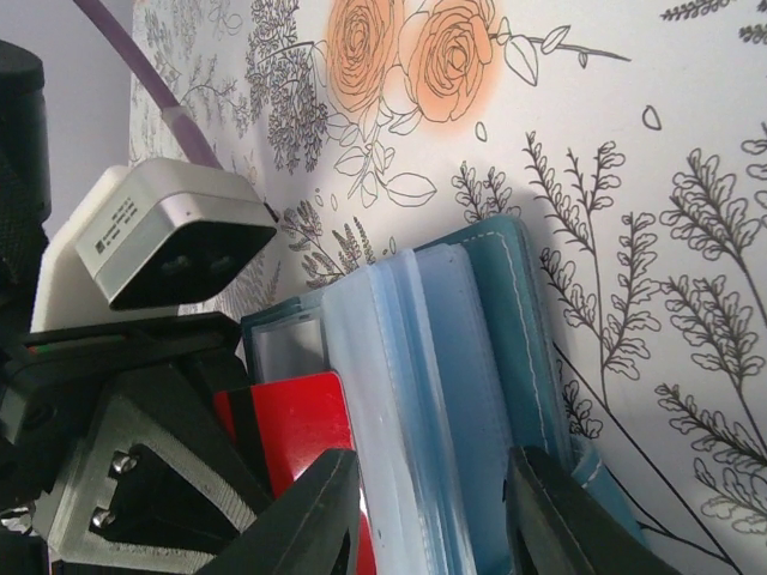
side-to-side offset of the red credit card from fingertips
Tell me briefly. Answer: Best guess: 4.1 centimeters left.
What's the range from the camera to the red credit card? Tell me briefly. Answer: Roughly 14.9 centimeters.
